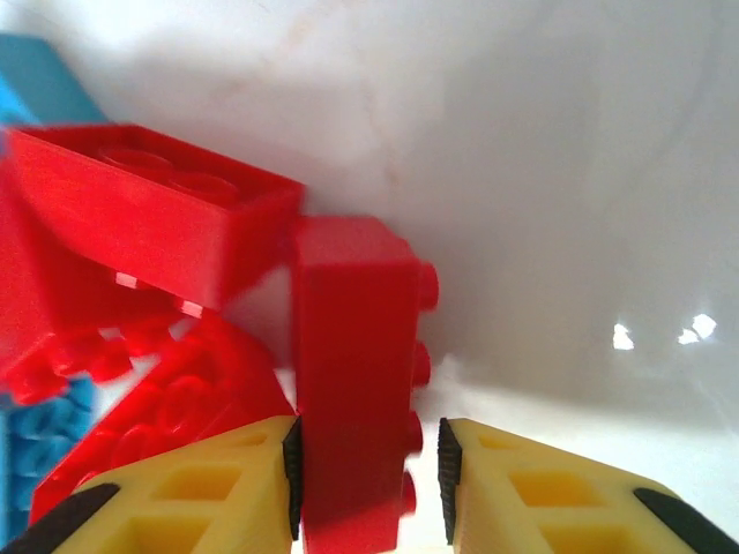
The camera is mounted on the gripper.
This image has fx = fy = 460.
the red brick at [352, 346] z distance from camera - 3 in
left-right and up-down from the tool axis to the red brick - 0 in to the left, then 1 in up
